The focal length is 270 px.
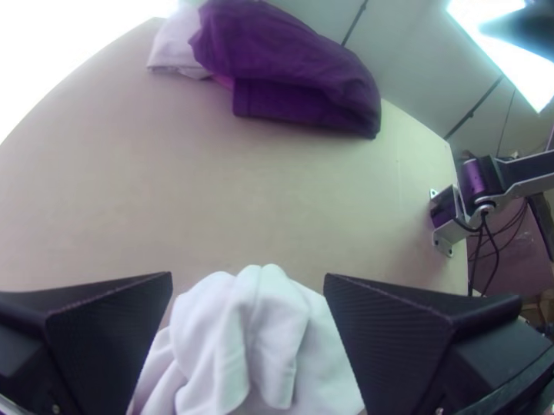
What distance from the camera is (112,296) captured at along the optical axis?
60 mm

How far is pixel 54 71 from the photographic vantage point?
295mm

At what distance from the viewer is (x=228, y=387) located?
0.115 metres

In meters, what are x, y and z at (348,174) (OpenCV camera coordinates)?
(0.100, -0.046, 0.362)

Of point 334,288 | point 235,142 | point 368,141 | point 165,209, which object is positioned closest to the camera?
point 334,288

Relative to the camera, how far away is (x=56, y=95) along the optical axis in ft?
0.901

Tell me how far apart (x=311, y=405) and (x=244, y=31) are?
1.213 feet

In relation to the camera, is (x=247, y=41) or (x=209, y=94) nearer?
(x=247, y=41)

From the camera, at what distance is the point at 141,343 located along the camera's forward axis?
74mm

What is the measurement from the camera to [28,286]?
16.9cm

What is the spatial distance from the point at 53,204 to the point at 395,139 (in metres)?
0.535

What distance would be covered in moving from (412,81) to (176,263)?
178.5cm

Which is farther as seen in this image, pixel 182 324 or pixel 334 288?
pixel 182 324

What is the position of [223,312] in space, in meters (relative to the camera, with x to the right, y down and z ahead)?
(-0.028, 0.057, 0.134)

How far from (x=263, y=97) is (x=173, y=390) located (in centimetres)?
33.0

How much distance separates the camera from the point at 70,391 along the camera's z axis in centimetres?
3.6

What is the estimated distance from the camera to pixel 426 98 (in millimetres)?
1484

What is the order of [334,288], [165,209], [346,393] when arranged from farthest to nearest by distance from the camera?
[165,209], [346,393], [334,288]

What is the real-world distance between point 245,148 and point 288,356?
0.258m

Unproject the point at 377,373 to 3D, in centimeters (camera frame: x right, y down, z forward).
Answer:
(3.3, 5.2, 6.8)

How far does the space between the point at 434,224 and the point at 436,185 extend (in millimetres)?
98

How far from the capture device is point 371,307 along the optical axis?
0.245 feet

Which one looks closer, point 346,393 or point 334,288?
point 334,288
